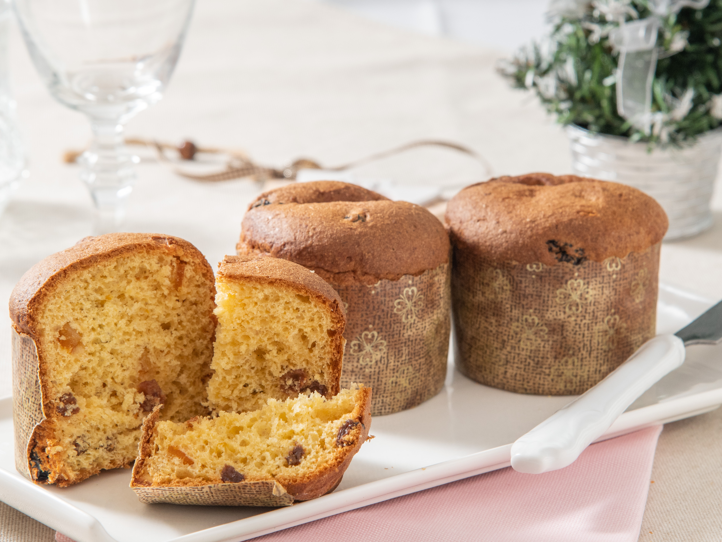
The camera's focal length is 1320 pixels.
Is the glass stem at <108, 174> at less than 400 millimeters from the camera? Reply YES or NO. NO
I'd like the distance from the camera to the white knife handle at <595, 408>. roughly 15.7 inches
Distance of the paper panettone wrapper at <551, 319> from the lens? roughly 17.2 inches
